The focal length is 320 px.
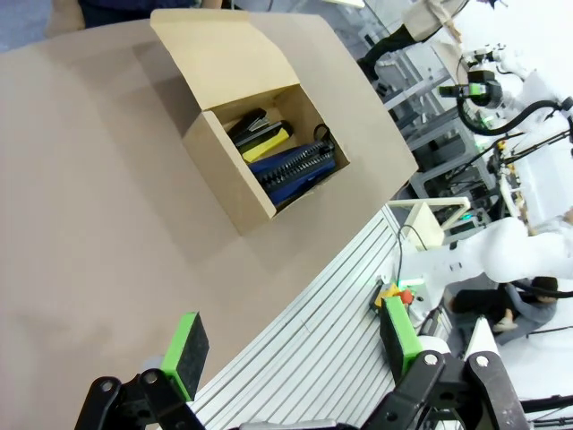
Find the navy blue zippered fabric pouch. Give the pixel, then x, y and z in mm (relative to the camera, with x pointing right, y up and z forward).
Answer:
(300,168), at (21, 78, 496)

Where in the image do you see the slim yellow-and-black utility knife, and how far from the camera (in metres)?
[266,144], 0.584 metres

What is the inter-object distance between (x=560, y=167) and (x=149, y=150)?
2.609 metres

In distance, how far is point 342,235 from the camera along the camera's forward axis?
65.8 cm

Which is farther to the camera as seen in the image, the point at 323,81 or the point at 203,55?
the point at 323,81

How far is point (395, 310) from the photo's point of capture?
0.135 metres

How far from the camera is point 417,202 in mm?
1385

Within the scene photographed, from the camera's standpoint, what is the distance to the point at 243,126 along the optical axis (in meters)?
0.558

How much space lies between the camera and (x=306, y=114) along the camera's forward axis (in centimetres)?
60.8

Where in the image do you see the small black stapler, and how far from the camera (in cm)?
(245, 123), 56.1 cm

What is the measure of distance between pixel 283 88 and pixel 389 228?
0.611m

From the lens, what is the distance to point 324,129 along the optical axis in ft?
1.942

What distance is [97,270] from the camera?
1.182ft

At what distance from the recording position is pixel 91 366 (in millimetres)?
317

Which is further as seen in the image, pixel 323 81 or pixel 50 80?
pixel 323 81

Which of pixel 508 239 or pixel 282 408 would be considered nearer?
pixel 282 408

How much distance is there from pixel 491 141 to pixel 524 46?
183.7cm

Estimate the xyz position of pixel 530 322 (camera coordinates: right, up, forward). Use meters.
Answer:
(1.897, -0.799, 1.943)

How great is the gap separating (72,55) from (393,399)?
1.942 feet

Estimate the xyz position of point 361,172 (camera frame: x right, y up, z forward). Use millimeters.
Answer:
(179, 113, 766)
